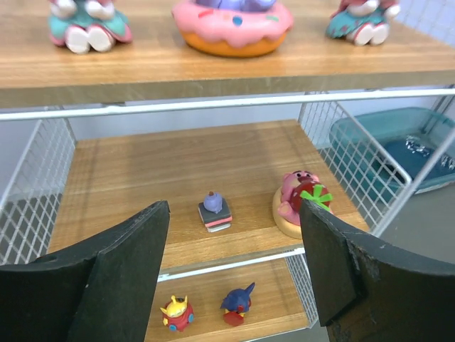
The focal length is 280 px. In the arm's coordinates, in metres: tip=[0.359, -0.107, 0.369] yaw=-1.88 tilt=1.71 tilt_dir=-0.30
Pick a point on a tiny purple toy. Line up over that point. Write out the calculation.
Tiny purple toy: pixel (236, 304)
Going straight down, the gripper lands at: (226, 292)
Error right in the image ~ 0.018 m
Error up in the image ~ 0.066 m (measured parallel to the ground, though from here the point appears below the landing spot)
Image right, in the arm's axes = (cos(yaw), sin(yaw)) = (cos(-1.88), sin(-1.88)) = (-0.304, -0.953)
Image up, in the arm's axes = (-sin(yaw), cos(yaw)) = (0.953, -0.304)
Move = error right * image right + error up * image up = 0.018 * (-0.304, -0.953) + 0.066 * (0.953, -0.304) = (0.057, -0.037) m
Target = tip + move = (0.359, -0.107) + (0.057, -0.037) = (0.416, -0.144) m
Distance to move = sqrt(0.057**2 + (-0.037)**2) = 0.068 m
Lined up before the move (within 0.02 m)? 0.068 >= 0.02, so no
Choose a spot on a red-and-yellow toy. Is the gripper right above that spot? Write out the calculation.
Red-and-yellow toy: pixel (178, 310)
Going straight down, the gripper lands at: (226, 292)
Error right in the image ~ -0.060 m
Error up in the image ~ 0.051 m (measured parallel to the ground, though from here the point appears below the landing spot)
Image right, in the arm's axes = (cos(yaw), sin(yaw)) = (cos(-1.88), sin(-1.88)) = (-0.304, -0.953)
Image up, in the arm's axes = (-sin(yaw), cos(yaw)) = (0.953, -0.304)
Move = error right * image right + error up * image up = -0.060 * (-0.304, -0.953) + 0.051 * (0.953, -0.304) = (0.067, 0.042) m
Target = tip + move = (0.359, -0.107) + (0.067, 0.042) = (0.426, -0.065) m
Distance to move = sqrt(0.067**2 + 0.042**2) = 0.079 m
Lined up (within 0.02 m)? 0.079 >= 0.02, so no
